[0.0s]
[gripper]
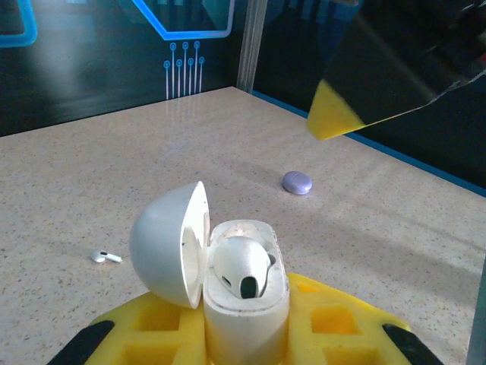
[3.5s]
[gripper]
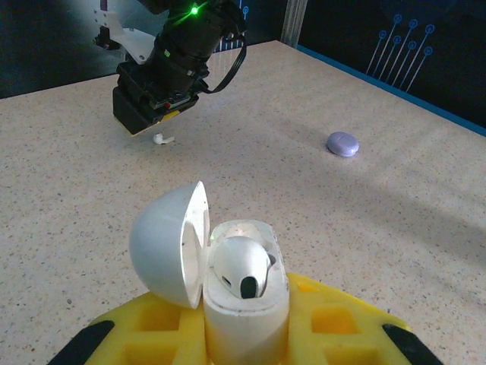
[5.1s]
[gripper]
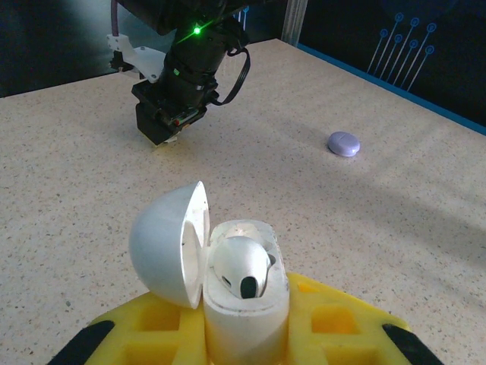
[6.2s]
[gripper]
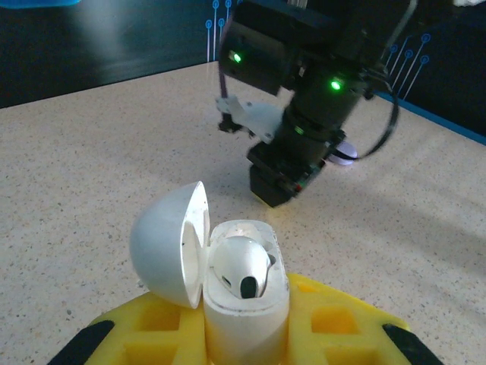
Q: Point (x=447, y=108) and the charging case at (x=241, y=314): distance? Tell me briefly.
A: Straight line: 76 cm.
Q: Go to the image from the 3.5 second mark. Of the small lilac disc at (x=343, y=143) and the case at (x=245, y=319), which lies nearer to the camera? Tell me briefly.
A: The case is the nearer one.
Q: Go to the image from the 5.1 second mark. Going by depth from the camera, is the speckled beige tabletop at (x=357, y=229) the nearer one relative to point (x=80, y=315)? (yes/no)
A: No
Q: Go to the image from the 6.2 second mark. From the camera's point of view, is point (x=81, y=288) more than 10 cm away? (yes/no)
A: Yes
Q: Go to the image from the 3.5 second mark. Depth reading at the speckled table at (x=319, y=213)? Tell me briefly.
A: Close to 38 cm.
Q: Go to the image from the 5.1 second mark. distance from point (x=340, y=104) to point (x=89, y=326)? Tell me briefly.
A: It comes to 61 cm.
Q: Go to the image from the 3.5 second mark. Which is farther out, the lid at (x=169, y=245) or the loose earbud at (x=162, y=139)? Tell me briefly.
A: That would be the loose earbud.
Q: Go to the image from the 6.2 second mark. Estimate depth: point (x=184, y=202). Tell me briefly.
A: It's about 7 cm away.
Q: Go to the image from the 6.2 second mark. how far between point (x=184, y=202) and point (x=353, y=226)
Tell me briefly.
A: Estimated: 35 cm.
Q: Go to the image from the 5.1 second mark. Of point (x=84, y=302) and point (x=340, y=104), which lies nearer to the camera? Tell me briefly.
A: The closer one is point (x=84, y=302).
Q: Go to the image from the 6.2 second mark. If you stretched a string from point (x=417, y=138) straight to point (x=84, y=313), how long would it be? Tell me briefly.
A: 60 cm
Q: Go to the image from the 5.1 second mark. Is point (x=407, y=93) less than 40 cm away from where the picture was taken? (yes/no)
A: No
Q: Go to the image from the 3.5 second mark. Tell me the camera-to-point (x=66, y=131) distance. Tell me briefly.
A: That's 44 cm.
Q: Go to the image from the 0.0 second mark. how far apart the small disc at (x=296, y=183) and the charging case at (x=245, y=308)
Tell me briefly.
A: approx 44 cm
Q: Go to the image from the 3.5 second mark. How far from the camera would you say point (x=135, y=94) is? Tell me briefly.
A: Its depth is about 33 cm.
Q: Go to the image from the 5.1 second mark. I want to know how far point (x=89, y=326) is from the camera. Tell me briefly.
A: Roughly 6 cm.
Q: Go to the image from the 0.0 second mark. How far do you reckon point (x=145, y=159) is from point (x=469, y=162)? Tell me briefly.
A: roughly 66 cm
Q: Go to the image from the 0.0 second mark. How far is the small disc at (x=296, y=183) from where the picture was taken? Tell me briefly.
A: It's 49 cm away.
